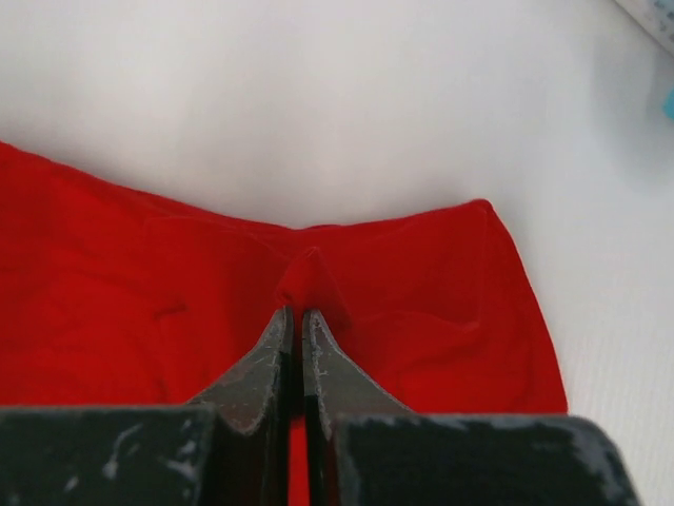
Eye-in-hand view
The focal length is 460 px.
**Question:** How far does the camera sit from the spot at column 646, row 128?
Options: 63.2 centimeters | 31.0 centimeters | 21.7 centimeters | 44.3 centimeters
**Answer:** 31.0 centimeters

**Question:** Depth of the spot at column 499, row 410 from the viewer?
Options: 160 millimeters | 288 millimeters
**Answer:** 288 millimeters

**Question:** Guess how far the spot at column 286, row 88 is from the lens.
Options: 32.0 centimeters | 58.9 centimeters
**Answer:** 32.0 centimeters

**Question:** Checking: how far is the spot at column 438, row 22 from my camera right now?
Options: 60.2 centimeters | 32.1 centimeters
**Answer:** 32.1 centimeters

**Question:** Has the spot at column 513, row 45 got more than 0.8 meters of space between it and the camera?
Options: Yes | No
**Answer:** No

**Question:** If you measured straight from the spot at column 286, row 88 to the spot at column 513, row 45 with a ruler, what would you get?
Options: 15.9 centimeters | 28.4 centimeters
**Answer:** 15.9 centimeters

